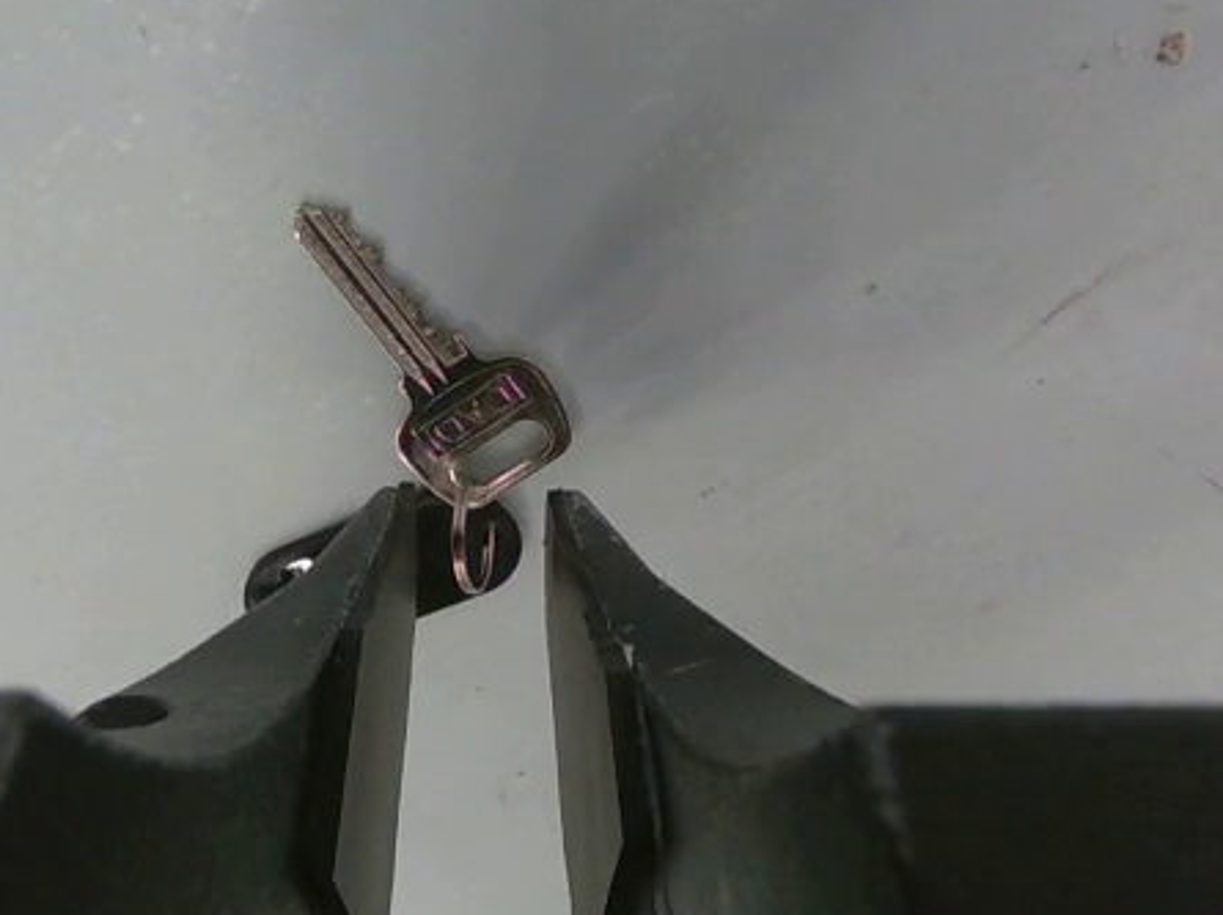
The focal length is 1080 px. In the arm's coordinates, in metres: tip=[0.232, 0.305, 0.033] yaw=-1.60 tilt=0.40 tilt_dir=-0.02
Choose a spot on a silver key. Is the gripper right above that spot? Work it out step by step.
Silver key: at (465, 397)
Spot straight below the gripper: (480, 466)
Offset right in the image: about -0.002 m
Offset up in the image: about 0.010 m
Image right, in the arm's axes = (cos(yaw), sin(yaw)) = (cos(-1.60), sin(-1.60)) = (-0.029, -1.000)
Image up, in the arm's axes = (-sin(yaw), cos(yaw)) = (1.000, -0.029)
Move = offset right * image right + offset up * image up = -0.002 * (-0.029, -1.000) + 0.010 * (1.000, -0.029) = (0.010, 0.002) m
Goal = tip + move = (0.232, 0.305) + (0.010, 0.002) = (0.242, 0.307) m
Distance to move = sqrt(0.010^2 + 0.002^2) = 0.010 m
Lined up (within 0.02 m)? 0.010 < 0.02, so yes
